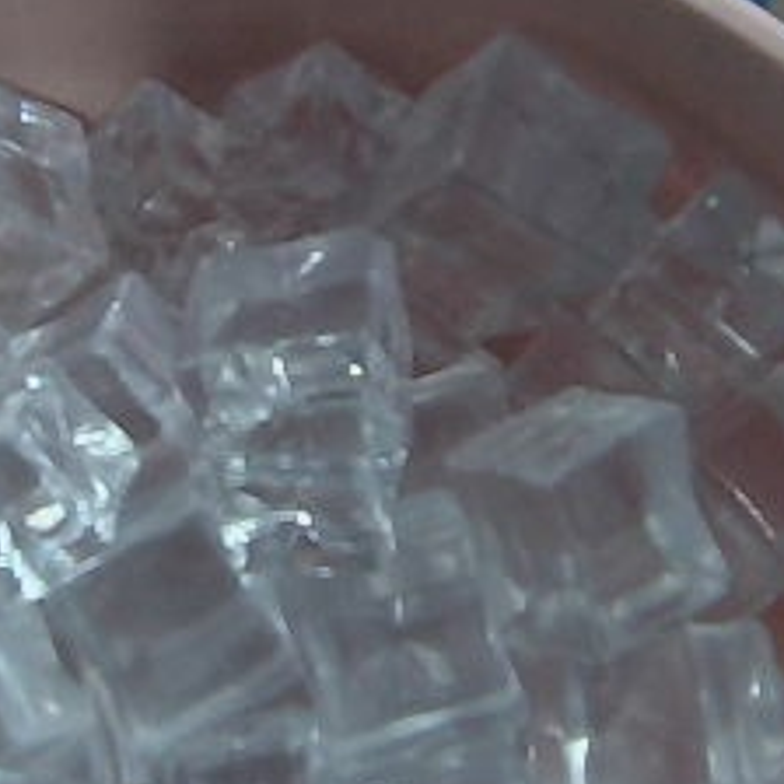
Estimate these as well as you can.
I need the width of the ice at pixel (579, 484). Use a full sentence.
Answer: A grasp on the ice at pixel (579, 484) requires a jaw opening of about 2.4 cm.
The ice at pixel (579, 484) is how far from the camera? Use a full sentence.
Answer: Along the camera's viewing axis, the ice at pixel (579, 484) is 18.6 cm out.
